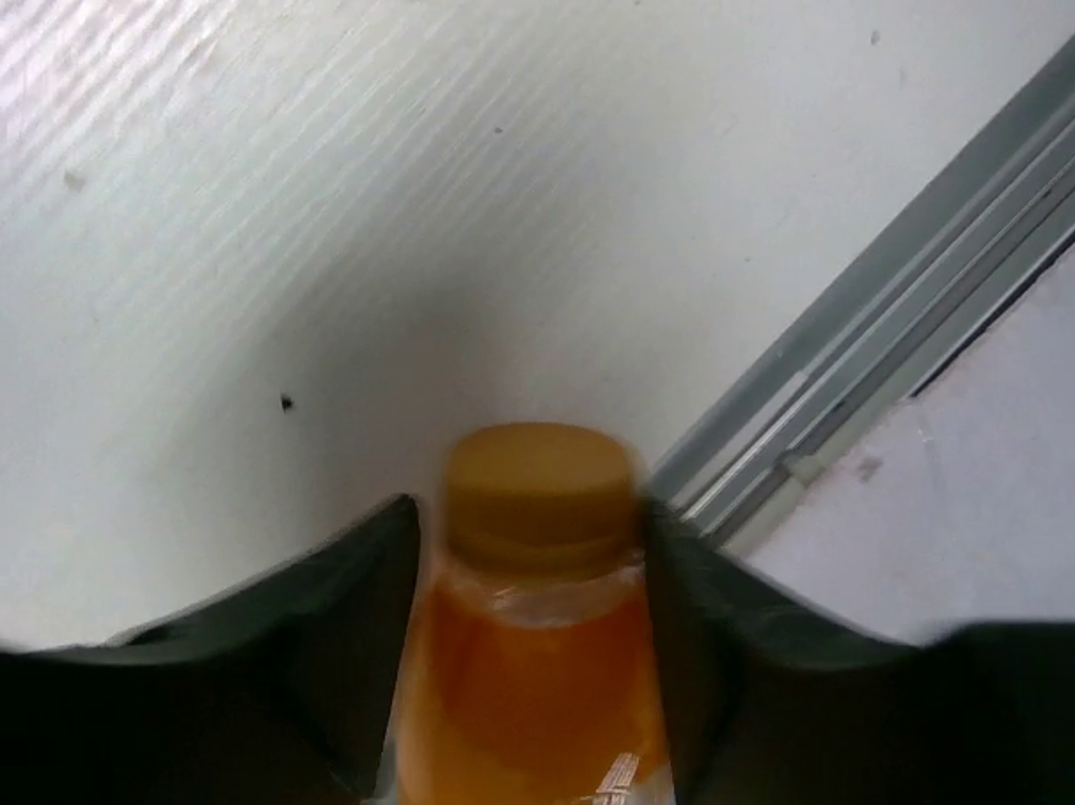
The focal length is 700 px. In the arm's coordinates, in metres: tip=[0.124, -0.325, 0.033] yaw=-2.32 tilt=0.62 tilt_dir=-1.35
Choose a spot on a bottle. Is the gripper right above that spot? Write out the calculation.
Bottle: pixel (529, 713)
Spot straight below the gripper: (529, 510)
Gap right in the image ≈ -0.010 m
Gap up in the image ≈ -0.027 m
Image right, in the arm's axes = (cos(yaw), sin(yaw)) = (cos(-2.32), sin(-2.32)) = (-0.681, -0.732)
Image up, in the arm's axes = (-sin(yaw), cos(yaw)) = (0.732, -0.681)
Move = gap right × image right + gap up × image up = -0.010 × (-0.681, -0.732) + (-0.027) × (0.732, -0.681) = (-0.013, 0.026) m
Goal = tip + move = (0.124, -0.325) + (-0.013, 0.026) = (0.111, -0.299) m
Length of the move = √((-0.013)² + 0.026²) = 0.029 m
Lined up (within 0.02 m)? 0.029 ≥ 0.02, so no
